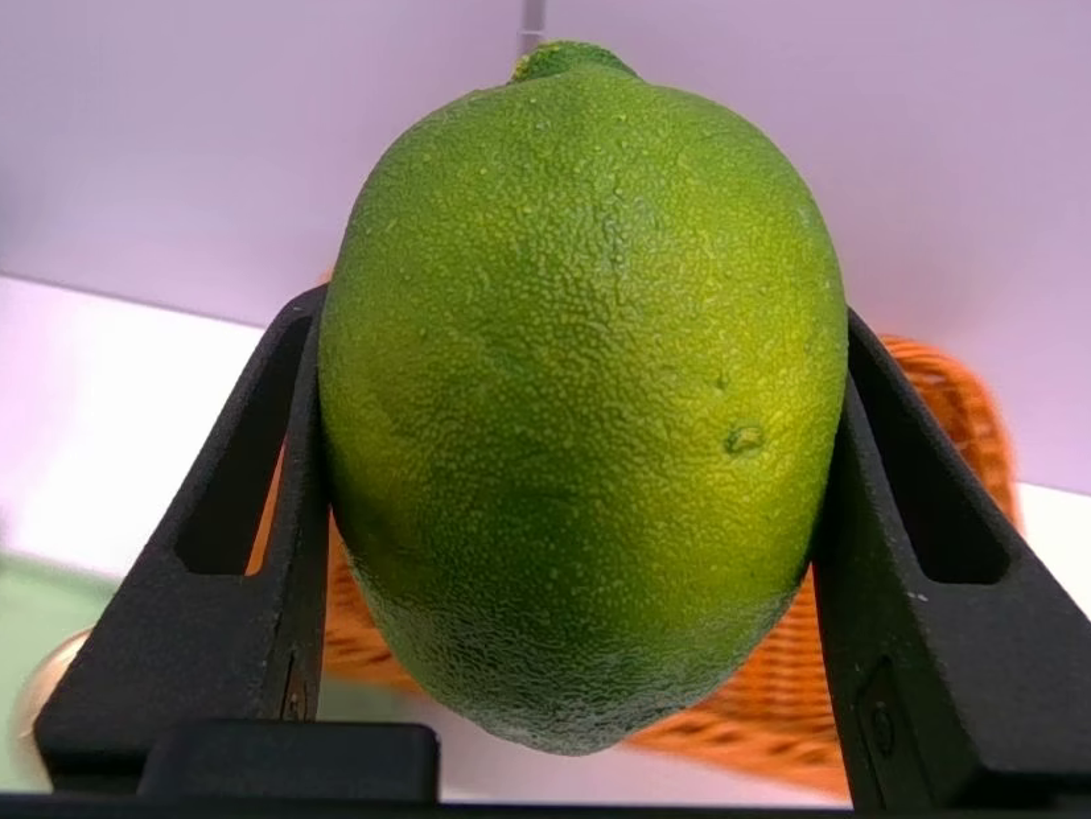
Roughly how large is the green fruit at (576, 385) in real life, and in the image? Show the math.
True size ≈ 8.2 cm
Edges: (494, 733), (648, 85)
Apparent size = √((648 - 494)² + (733 - 85)²) = 666 px
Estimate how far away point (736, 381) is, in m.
0.089
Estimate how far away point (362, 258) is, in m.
0.100
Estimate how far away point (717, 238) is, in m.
0.090
